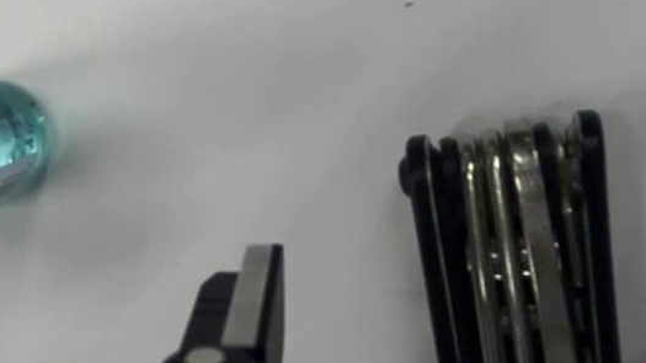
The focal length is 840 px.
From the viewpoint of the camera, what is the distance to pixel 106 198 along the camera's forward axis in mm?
232

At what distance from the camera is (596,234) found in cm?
18.6

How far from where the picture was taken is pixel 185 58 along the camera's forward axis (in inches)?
8.64

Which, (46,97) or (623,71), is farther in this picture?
(46,97)

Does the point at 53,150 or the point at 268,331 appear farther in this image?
the point at 53,150

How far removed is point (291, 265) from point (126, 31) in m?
0.075

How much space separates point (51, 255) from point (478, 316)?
12.3cm

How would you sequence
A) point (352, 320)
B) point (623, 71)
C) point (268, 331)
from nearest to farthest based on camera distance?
point (268, 331) → point (623, 71) → point (352, 320)

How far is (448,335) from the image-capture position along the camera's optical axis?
0.197 meters

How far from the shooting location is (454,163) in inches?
7.53

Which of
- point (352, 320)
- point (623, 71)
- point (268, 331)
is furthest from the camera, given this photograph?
point (352, 320)

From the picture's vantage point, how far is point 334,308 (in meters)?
0.227

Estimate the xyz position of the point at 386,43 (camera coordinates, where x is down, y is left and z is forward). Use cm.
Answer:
(-3.4, -1.6, 20.9)

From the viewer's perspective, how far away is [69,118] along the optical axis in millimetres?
229

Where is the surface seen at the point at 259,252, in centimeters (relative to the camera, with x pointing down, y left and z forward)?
(1.4, 1.2, 16.0)

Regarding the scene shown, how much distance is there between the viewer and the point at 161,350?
24.0cm

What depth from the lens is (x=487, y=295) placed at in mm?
188

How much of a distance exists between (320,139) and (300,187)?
0.55 inches

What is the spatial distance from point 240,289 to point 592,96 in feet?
0.348

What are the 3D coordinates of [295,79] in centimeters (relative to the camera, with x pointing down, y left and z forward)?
(-2.6, 0.7, 21.5)

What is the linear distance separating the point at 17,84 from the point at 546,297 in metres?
0.149

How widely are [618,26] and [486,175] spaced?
0.160 ft

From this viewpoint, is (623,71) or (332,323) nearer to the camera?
(623,71)
